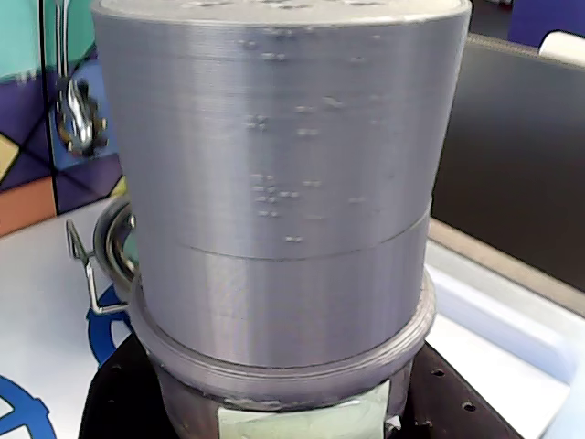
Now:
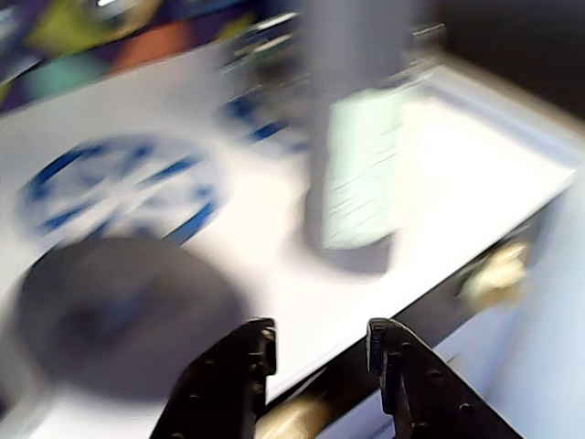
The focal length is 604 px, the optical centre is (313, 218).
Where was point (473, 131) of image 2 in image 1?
[474, 369]
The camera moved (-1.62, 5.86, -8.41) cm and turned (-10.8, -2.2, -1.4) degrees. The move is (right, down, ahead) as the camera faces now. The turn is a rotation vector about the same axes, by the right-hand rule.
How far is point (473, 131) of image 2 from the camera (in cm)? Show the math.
Match in image 1: (474, 369)
Lens distortion: small
Corrected for the turn = (474, 369) rotated by (10.8, 2.2, 1.4) degrees = (492, 257)
Parallax in y = 257 − 131 = 126 px
Pixels from centre = 257 − 218 = 39 px
Depth = (focal length × move down − pixels from centre × move ahead) / parallax = (604 × 5.86 − 39 × (-8.41)) / 126 = (3539.44 − (-327.99)) / 126 = 3867.43 / 126 = 30.7 cm
